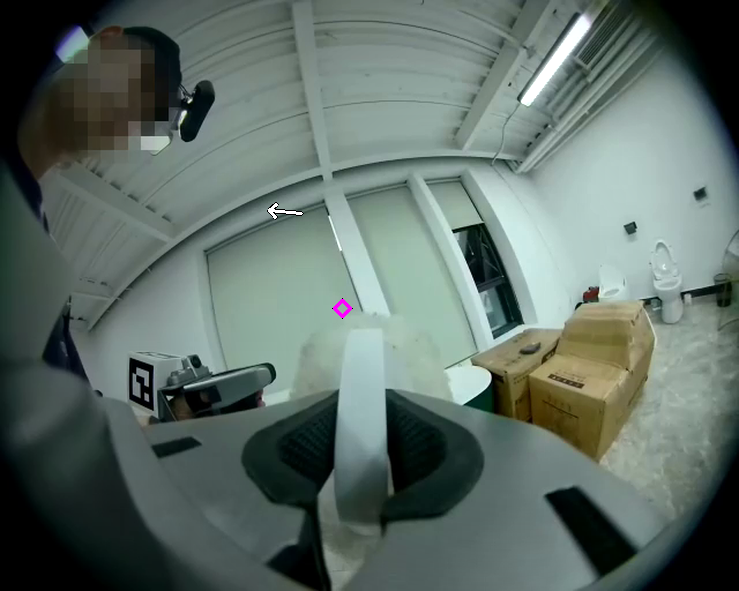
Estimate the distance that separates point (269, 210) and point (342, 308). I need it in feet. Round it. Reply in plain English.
The segment joining point (269, 210) and point (342, 308) has a length of 4 feet.
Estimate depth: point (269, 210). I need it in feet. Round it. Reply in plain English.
Looking through the camera, point (269, 210) is about 5 feet away.
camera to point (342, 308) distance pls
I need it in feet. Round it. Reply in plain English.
From the viewpoint of this photo, point (342, 308) is 5 feet away.
